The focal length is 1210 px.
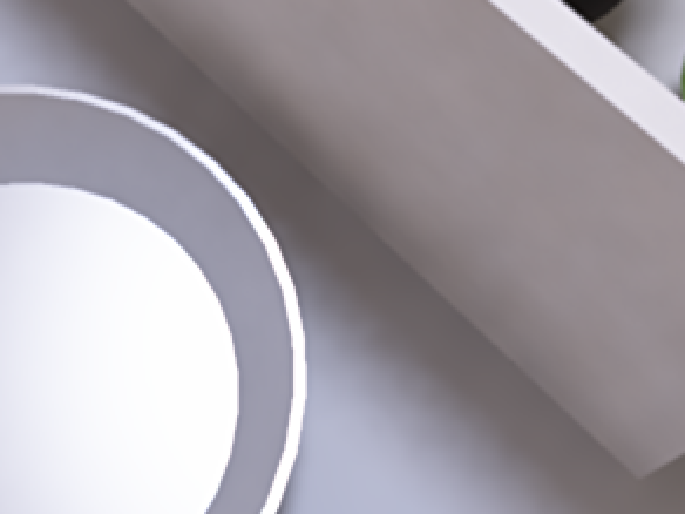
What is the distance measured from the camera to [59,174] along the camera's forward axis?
1.697ft

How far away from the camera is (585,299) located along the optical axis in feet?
1.334

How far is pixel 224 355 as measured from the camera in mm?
501

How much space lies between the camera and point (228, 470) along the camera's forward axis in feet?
1.578

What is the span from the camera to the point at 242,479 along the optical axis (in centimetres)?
46.7

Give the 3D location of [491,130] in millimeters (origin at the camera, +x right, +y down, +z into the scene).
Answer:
(45, -39, 368)

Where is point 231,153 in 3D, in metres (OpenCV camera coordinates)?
(-0.050, -0.046, 0.534)

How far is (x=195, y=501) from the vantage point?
1.580 feet

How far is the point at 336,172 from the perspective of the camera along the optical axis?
0.506m

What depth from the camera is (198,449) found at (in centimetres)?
48.8

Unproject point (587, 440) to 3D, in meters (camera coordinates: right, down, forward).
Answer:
(0.100, 0.074, 0.500)

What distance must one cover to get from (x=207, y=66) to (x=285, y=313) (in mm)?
132

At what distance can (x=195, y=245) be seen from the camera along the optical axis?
50.7cm
